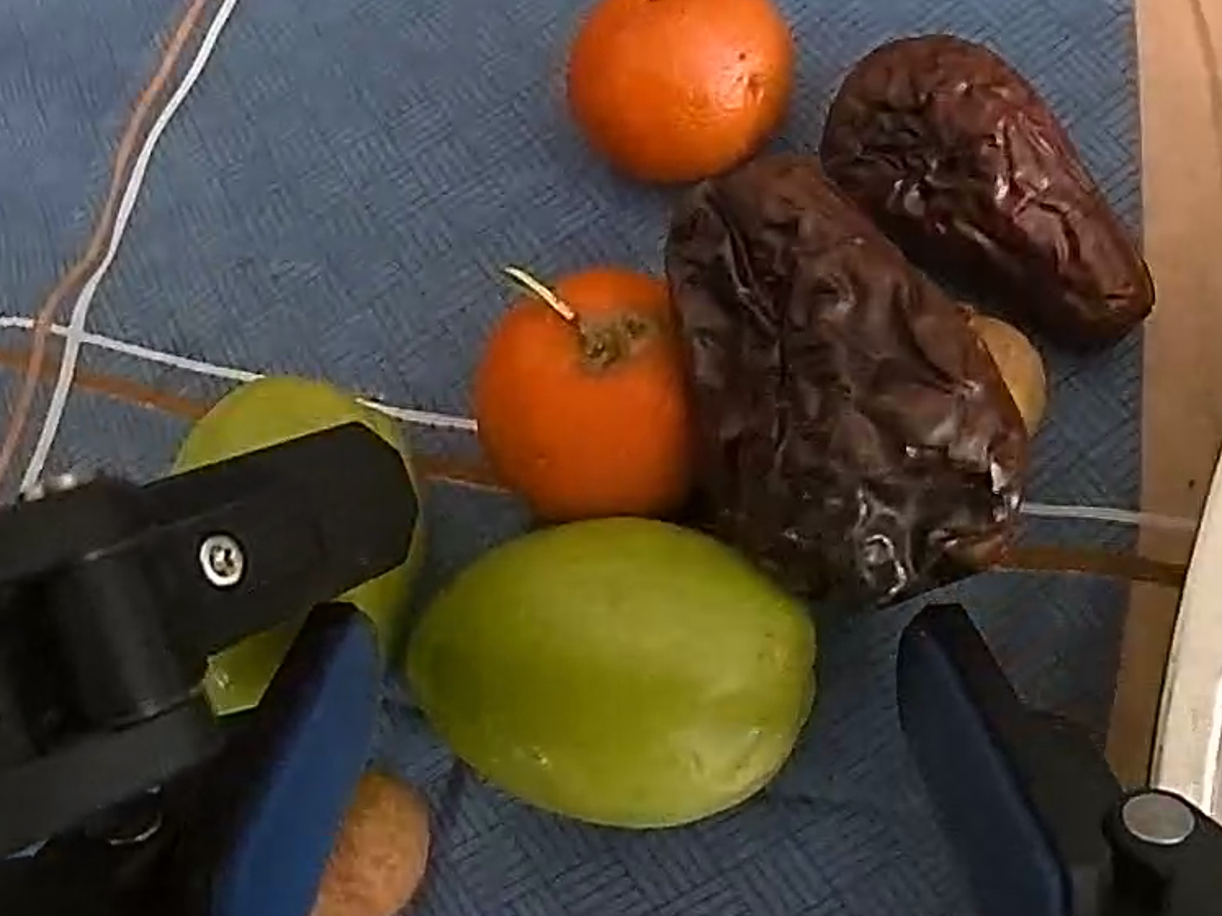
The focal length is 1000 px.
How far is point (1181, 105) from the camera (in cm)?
15.0
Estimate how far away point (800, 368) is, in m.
0.108
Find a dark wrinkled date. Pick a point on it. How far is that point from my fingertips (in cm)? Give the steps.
Where the fingertips would meet: pixel (640, 638), depth ≈ 12.9 cm
Dark wrinkled date: pixel (858, 424), depth ≈ 10.3 cm
Forward = object depth - fingertip depth = 10.3 - 12.9 = -2.6 cm
Right of the fingertips ≈ 2.3 cm
Down from the fingertips ≈ -3.0 cm
Total distance = sqrt(forward^2 + right^2 + down^2) = sqrt((-2.6)^2 + 2.3^2 + (-3.0)^2) = 4.6 cm
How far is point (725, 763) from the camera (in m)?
0.108
